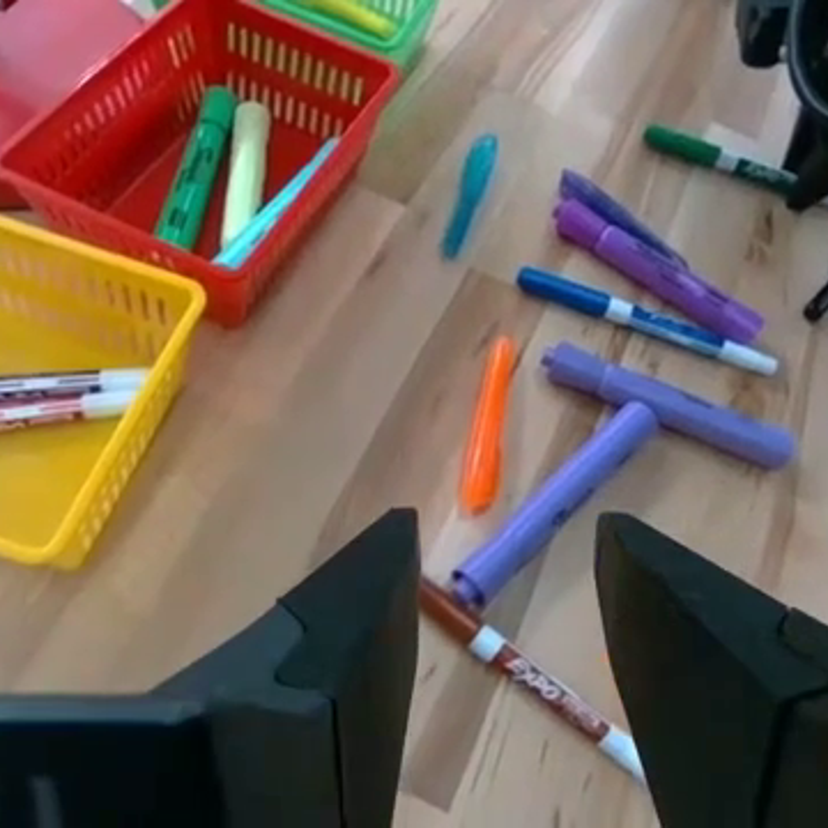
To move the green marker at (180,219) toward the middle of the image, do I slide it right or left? Right
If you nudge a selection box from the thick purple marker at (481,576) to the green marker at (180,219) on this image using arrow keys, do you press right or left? Left
